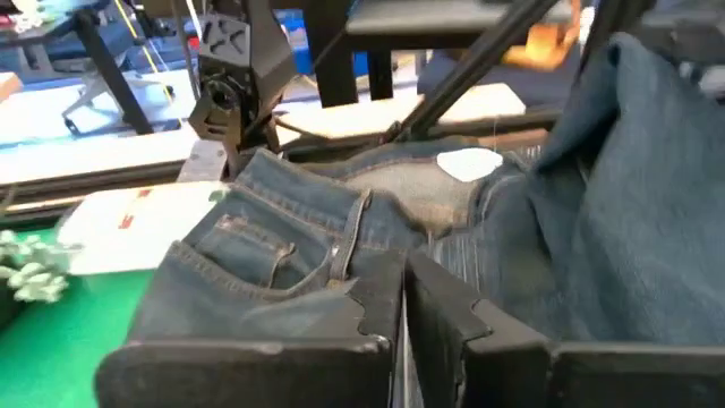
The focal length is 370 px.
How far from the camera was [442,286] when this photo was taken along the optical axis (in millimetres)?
82

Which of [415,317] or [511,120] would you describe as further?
[511,120]

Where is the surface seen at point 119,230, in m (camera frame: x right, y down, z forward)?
(-0.219, 0.020, 0.324)

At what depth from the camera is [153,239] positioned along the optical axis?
31.7 cm

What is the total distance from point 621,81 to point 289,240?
206 mm

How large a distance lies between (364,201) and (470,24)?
0.46 m

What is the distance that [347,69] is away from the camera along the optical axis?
0.64m

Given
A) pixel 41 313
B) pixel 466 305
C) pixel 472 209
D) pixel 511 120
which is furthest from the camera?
pixel 511 120

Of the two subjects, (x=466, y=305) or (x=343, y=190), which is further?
(x=343, y=190)

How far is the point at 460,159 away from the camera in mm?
246

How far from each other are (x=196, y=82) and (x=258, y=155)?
0.321 ft

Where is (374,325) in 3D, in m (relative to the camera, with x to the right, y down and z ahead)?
(0.002, 0.020, 0.064)

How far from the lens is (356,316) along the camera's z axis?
0.221 feet

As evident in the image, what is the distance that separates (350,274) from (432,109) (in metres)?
0.19

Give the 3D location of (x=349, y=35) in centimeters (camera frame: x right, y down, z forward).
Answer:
(-2.7, -28.2, 59.9)

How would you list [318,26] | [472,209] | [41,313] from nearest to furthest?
[472,209] < [41,313] < [318,26]

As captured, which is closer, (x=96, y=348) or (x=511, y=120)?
(x=96, y=348)

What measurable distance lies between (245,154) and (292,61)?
9.7 centimetres

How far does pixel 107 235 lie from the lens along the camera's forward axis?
32.4cm

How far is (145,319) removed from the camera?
8.46 inches

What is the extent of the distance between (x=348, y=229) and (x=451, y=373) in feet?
0.55

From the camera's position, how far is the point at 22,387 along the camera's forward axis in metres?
0.26

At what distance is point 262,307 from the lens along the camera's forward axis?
220 millimetres
